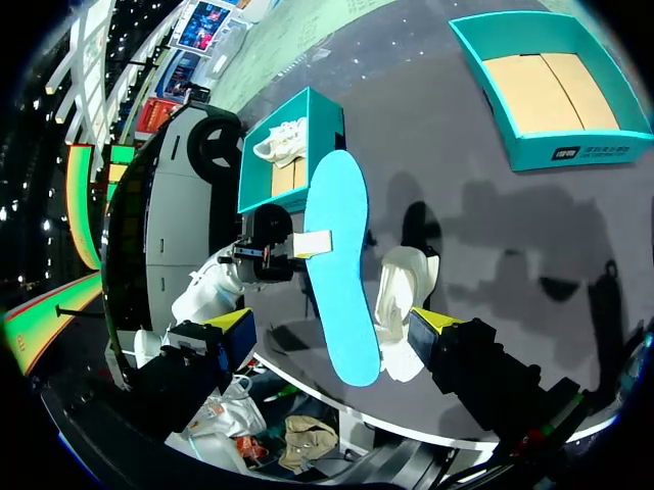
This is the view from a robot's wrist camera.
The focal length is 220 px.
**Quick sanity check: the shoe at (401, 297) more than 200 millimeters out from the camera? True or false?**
true

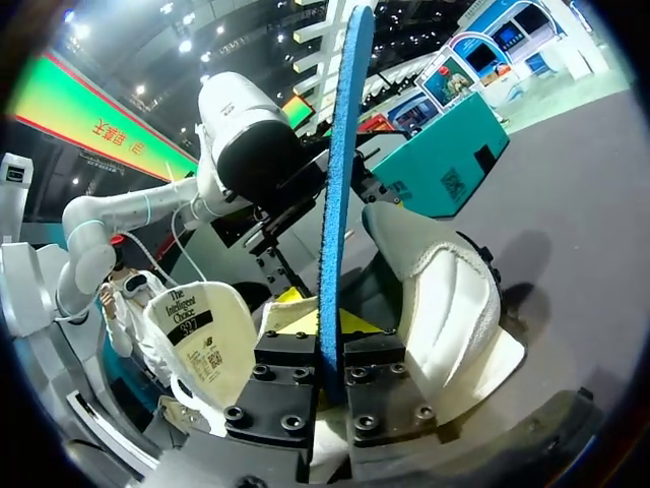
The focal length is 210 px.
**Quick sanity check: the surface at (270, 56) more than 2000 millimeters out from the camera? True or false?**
true

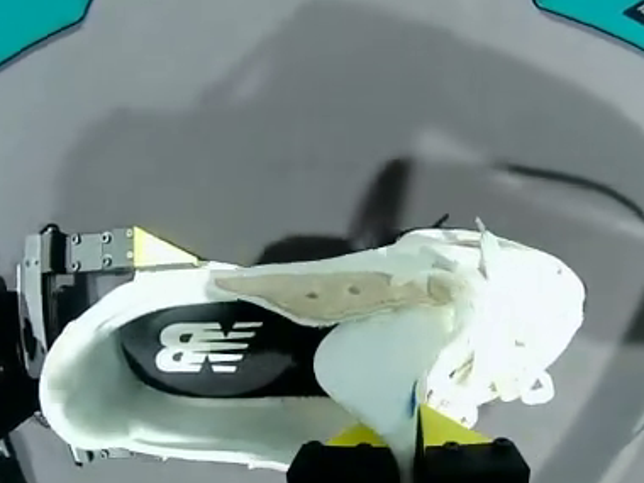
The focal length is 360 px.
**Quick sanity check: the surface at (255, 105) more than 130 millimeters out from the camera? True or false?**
true

